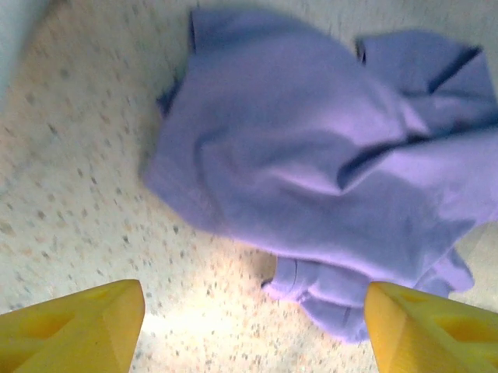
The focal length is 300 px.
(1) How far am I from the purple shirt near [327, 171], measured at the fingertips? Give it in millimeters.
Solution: Looks like 142 mm.
